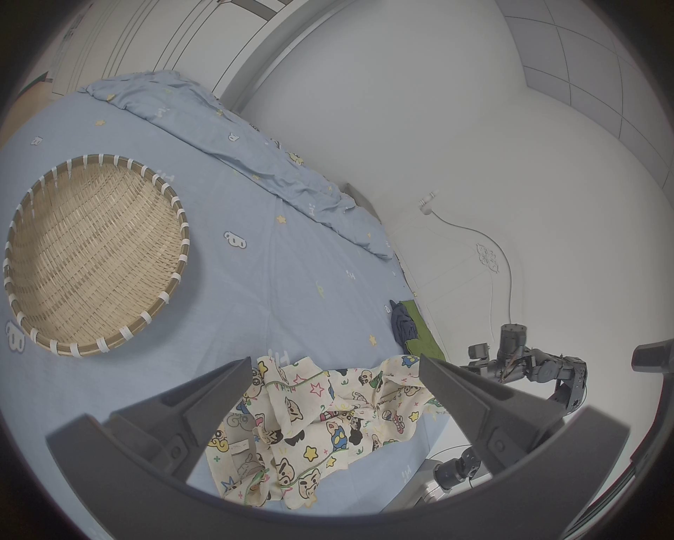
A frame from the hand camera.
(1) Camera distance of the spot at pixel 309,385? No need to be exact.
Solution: Approximately 272 millimeters.
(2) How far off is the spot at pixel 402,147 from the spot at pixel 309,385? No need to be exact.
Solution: Approximately 1932 millimeters.
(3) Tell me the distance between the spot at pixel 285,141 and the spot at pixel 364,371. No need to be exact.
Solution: Approximately 1649 millimeters.
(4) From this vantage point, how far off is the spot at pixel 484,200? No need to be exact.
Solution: Approximately 1029 millimeters.
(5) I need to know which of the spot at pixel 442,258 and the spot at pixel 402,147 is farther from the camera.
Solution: The spot at pixel 402,147.
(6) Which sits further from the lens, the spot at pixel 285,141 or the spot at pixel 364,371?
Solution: The spot at pixel 285,141.
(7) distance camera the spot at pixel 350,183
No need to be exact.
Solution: Approximately 1722 millimeters.
